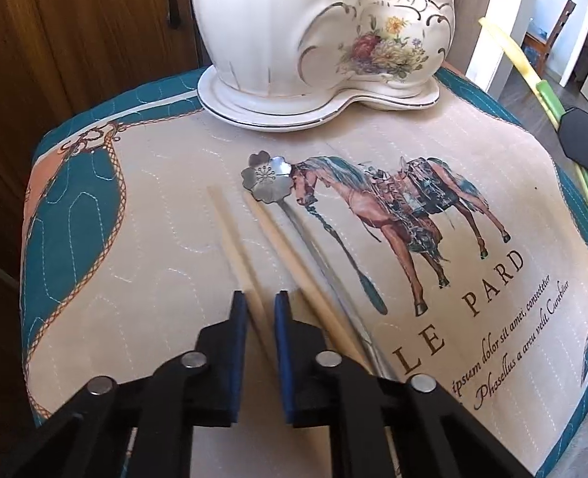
(1) Say the depth of point x=75, y=251. Answer in millimeters. No need to be exact.
Solution: 128
(2) Looking at this photo, what's the depth of the flower-headed metal spoon @ x=267, y=177 (millimeters)? No need to be exact.
Solution: 159
(3) Is the separation between the quilted mat @ x=163, y=221 and the camera under 100 mm? Write 1 for yes and 0 for no.
Solution: 0
(4) between point x=143, y=326 and point x=384, y=160 which is further from camera
Solution: point x=384, y=160
(5) Looking at this photo, what's the depth of point x=211, y=178 (millimeters)? No need to be exact.
Solution: 161
